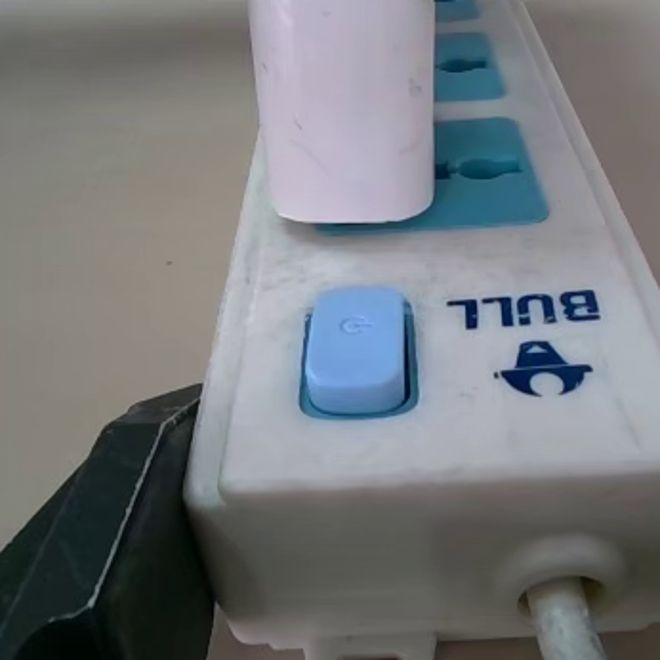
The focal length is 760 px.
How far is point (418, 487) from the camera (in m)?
0.071
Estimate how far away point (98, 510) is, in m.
0.066
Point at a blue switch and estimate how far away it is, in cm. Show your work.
Location: (353, 374)
Edges: (306, 350), (405, 350)
Apparent span = 405 - 306 = 99 px
Real span ≈ 1.0 cm
Depth = focal length · real span / apparent span = 760 · 1.0 / 99 = 7.7 cm
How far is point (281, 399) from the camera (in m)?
0.078
